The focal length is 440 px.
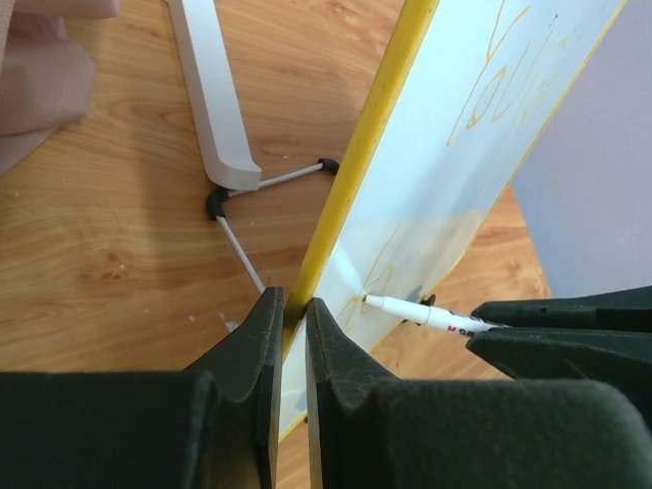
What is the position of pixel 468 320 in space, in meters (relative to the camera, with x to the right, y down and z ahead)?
(0.063, 0.034, 0.199)

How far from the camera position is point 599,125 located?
2.393ft

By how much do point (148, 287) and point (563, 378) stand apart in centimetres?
21.2

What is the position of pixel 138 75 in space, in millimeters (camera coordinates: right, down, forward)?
(-126, -113, 286)

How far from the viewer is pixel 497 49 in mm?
154

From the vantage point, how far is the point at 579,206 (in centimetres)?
75.5

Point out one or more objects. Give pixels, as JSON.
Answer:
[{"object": "whiteboard", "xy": [438, 195]}]

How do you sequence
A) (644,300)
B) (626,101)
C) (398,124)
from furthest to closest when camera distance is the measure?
(626,101) > (644,300) > (398,124)

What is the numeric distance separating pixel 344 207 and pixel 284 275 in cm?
21.0

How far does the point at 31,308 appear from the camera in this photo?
0.20 metres

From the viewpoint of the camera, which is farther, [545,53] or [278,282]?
[278,282]

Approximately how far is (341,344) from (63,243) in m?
0.19

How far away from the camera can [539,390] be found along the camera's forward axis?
1.39 inches

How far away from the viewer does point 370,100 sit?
0.355ft

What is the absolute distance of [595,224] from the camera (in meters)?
0.74

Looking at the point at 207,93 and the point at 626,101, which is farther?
the point at 626,101

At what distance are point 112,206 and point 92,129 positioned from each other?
0.05 meters

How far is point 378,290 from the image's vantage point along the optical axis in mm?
224
